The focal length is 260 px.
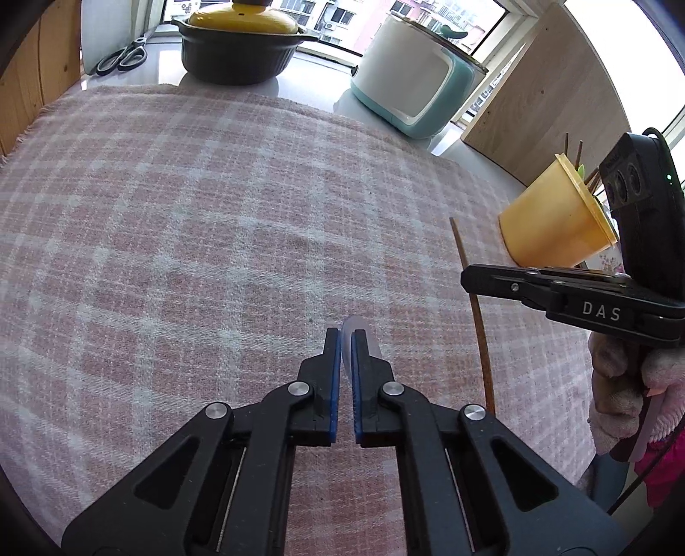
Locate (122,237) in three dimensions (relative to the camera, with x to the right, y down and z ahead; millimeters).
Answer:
(-143, -21, 125)

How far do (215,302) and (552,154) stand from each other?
0.718m

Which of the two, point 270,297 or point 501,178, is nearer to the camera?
point 270,297

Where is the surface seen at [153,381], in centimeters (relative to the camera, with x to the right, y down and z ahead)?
(-10.0, 5.9, 10.3)

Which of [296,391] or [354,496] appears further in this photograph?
[354,496]

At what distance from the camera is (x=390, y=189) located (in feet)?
0.820

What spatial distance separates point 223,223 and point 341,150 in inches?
5.76

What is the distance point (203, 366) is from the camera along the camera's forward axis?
119 millimetres

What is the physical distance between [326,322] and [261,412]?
96mm

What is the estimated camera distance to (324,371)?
8.9cm

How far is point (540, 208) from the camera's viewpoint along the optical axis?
254 mm

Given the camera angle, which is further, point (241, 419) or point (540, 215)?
point (540, 215)

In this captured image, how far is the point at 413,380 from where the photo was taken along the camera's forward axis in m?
0.167

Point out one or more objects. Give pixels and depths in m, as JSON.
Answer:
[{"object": "checked cloth", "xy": [214, 214], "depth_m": 0.161}, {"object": "yellow cup", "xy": [552, 223], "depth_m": 0.238}]

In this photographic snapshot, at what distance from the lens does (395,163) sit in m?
0.278

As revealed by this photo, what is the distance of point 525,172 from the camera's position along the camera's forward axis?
0.495 meters

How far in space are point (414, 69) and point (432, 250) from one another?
0.767 ft

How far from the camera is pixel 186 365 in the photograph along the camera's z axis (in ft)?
0.380
